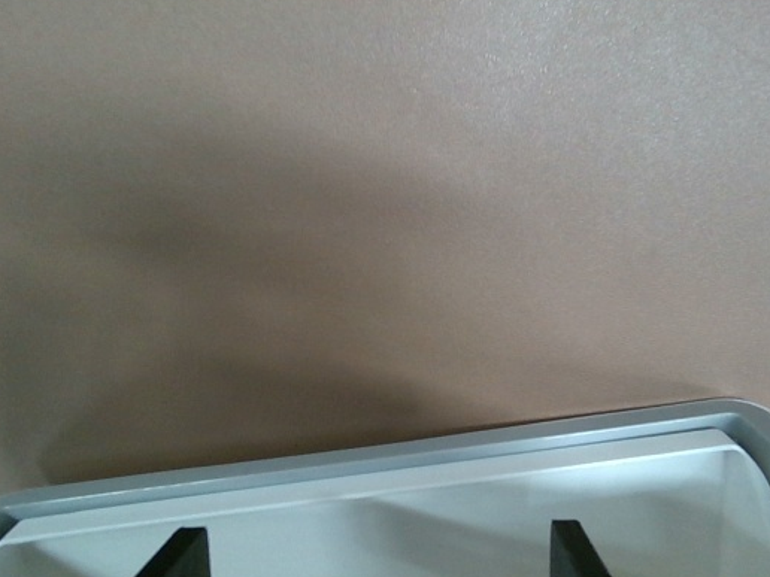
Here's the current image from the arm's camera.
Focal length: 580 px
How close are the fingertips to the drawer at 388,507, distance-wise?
23 mm.
